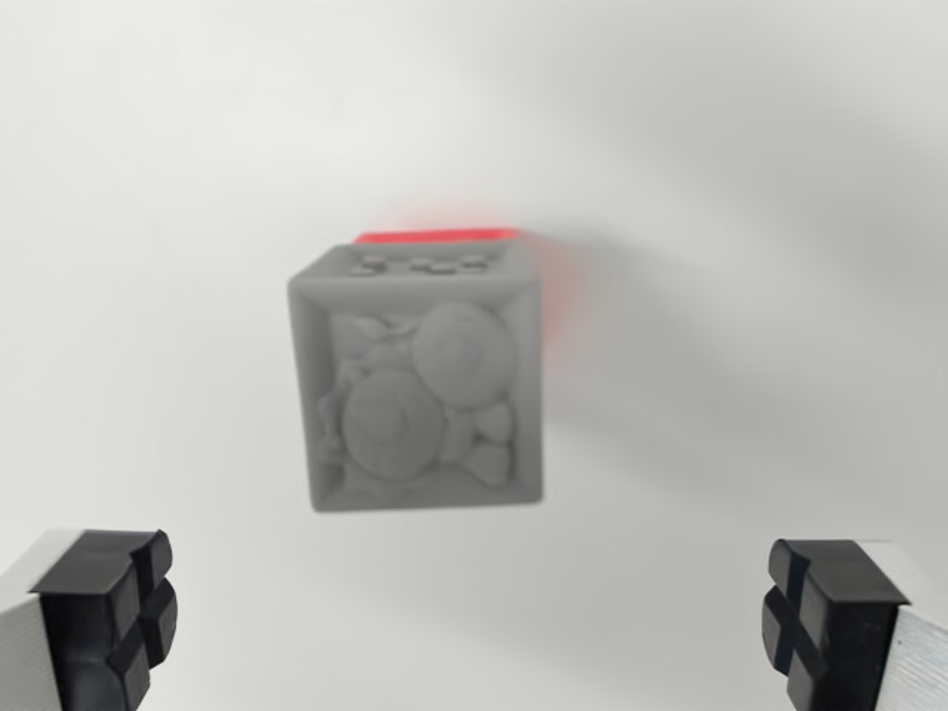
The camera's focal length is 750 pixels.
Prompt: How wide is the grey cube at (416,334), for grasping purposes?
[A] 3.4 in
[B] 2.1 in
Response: [B]

